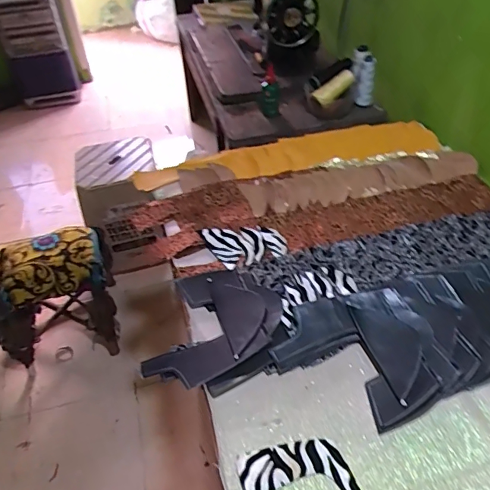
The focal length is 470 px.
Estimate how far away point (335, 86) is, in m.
1.072
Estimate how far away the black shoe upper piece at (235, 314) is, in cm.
66.7
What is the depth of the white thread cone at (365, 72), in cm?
110.8
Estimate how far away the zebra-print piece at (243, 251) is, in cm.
78.7
